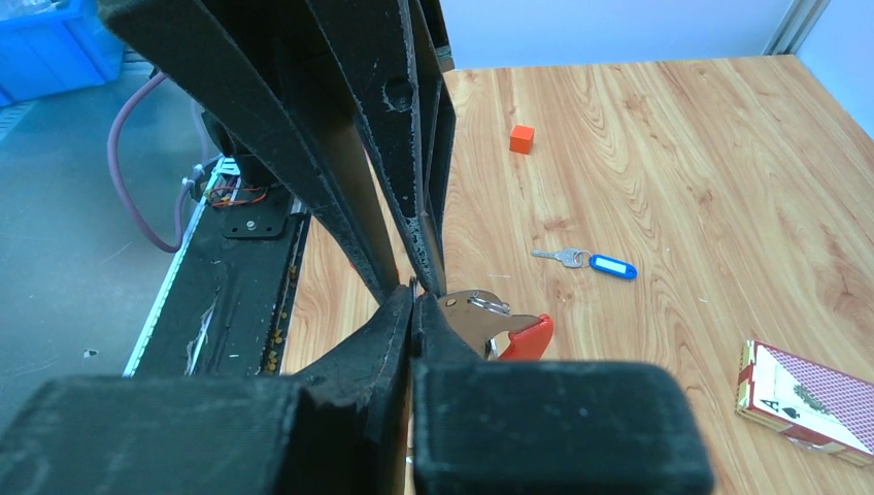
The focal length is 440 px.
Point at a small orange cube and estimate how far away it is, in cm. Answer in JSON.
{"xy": [523, 133], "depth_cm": 56.4}
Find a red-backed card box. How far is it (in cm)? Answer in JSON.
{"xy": [805, 399], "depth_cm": 35.4}
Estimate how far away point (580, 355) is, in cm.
40.7
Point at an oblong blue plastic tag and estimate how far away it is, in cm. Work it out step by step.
Pixel: (614, 267)
Opposite edges: (589, 259), (636, 274)
Size in pixels = sqrt((636 - 589)**2 + (274 - 259)**2) = 49 px
Physical size ~ 4.9 cm
Distance from the camera = focal length * physical size / size in pixels = 440 * 4.9 / 49 = 44.0 cm
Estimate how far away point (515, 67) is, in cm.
69.2
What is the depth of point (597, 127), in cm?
59.9
